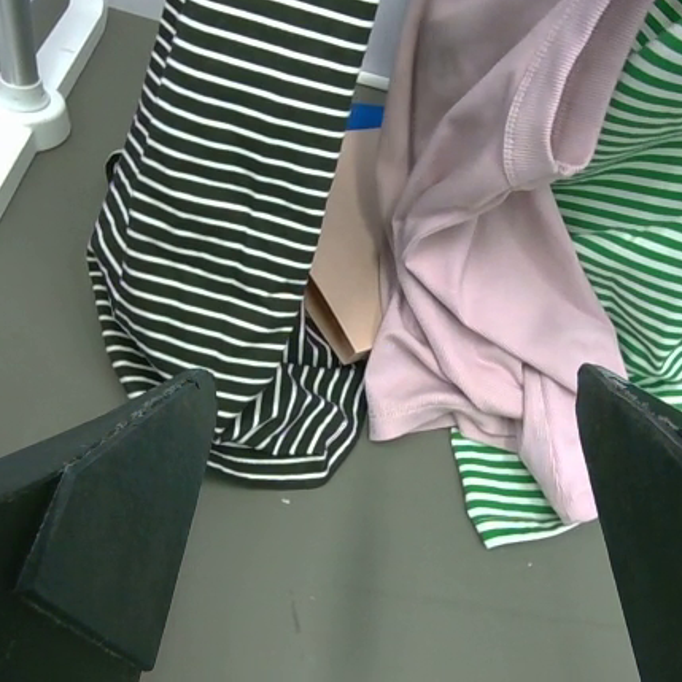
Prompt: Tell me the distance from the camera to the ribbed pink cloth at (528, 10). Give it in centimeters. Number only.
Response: 28.4

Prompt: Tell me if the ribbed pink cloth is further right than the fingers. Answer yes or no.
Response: yes

